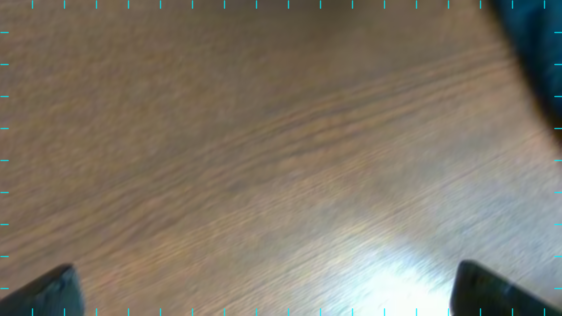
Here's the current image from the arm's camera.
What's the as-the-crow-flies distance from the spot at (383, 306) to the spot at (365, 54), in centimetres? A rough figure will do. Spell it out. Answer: twenty centimetres
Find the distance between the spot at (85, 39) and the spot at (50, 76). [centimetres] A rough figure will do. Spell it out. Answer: three centimetres
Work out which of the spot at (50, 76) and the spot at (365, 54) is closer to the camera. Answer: the spot at (50, 76)
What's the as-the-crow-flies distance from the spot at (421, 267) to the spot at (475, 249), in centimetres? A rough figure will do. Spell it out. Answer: six centimetres
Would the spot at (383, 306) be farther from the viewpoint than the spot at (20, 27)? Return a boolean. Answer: true
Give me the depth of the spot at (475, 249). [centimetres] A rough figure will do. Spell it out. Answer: thirty-seven centimetres
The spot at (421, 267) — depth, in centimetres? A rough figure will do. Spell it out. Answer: thirty-four centimetres
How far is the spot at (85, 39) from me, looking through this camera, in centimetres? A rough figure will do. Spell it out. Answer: twenty-seven centimetres
